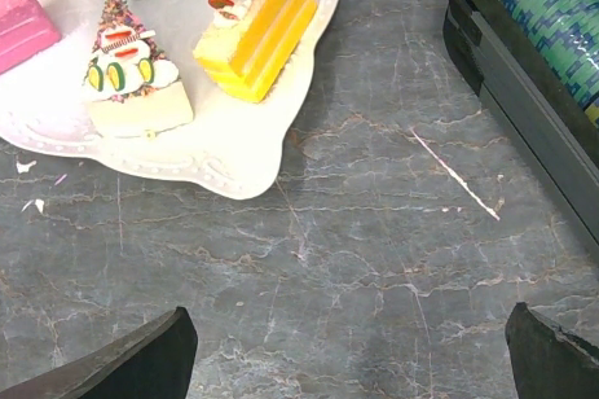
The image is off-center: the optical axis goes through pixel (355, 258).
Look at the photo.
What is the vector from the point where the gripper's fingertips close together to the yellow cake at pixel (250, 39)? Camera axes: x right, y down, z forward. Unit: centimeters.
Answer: -5.0, -12.4, 12.4
